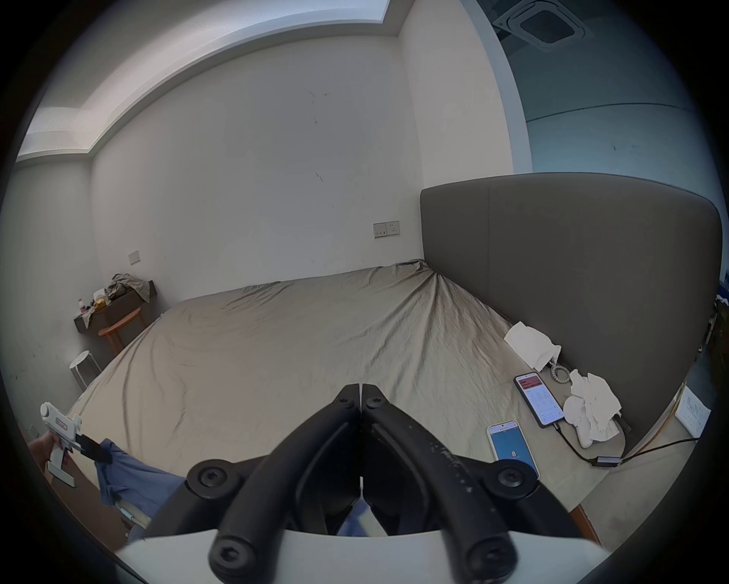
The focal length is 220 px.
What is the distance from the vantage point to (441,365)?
54.5 cm

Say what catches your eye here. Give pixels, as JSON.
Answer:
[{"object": "shirt", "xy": [130, 478]}, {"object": "white stool", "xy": [83, 366]}, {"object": "grey headboard", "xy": [572, 256]}]

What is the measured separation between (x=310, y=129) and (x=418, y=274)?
1.163 m

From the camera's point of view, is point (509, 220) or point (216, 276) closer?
point (509, 220)

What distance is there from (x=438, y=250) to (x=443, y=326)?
1.974 feet

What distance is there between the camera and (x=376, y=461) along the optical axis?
0.072 metres

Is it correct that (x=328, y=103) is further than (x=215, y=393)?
Yes

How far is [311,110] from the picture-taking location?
104.6 cm

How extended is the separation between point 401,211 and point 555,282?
3.628 feet

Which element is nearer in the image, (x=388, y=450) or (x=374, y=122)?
(x=388, y=450)

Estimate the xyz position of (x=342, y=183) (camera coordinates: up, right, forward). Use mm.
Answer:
(693, -142, 1261)

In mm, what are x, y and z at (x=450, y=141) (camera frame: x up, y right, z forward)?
(764, 433, 864)

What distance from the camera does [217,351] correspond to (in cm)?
70.7

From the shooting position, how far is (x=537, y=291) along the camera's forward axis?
1.613ft

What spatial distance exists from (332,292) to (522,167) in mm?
1047

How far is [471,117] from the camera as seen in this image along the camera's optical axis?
642 mm

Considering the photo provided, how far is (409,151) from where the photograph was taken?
1221 mm

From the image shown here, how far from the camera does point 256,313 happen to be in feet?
3.263
